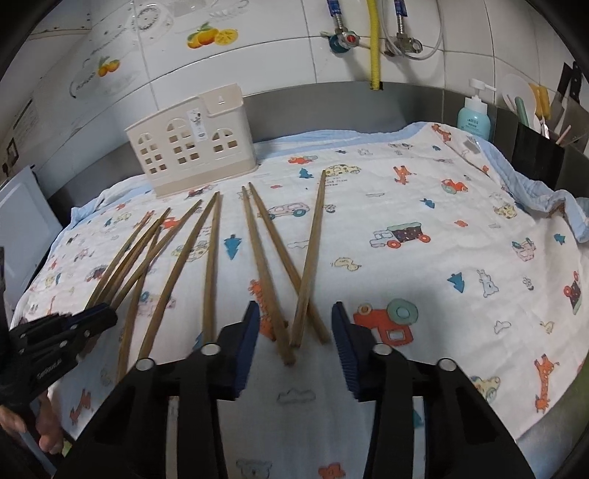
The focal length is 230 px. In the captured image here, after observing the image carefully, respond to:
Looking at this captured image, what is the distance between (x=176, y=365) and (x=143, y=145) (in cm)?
34.8

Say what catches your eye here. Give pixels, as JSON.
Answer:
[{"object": "yellow hose", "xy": [374, 44]}, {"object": "blue soap bottle", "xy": [474, 116]}]

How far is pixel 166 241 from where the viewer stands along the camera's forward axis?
240 millimetres

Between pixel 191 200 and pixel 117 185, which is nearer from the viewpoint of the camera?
pixel 191 200

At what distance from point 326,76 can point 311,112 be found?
0.089 meters

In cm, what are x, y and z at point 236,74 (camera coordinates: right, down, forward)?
(-11.0, -34.1, 33.1)

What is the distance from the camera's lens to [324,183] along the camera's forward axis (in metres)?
0.269

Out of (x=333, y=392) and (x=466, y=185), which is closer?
(x=333, y=392)

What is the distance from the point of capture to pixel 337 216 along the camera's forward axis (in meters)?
0.222

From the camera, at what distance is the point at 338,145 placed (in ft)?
1.200

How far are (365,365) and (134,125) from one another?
1.291ft

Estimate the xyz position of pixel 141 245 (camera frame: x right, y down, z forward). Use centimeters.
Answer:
(-19.4, -0.6, 24.2)

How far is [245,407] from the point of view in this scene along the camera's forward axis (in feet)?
0.359

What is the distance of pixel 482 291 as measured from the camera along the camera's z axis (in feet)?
0.429

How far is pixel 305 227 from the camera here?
8.53 inches

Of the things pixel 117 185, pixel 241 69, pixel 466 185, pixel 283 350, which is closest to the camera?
pixel 283 350

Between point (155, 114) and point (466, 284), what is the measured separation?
0.412 m

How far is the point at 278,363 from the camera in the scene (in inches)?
5.08
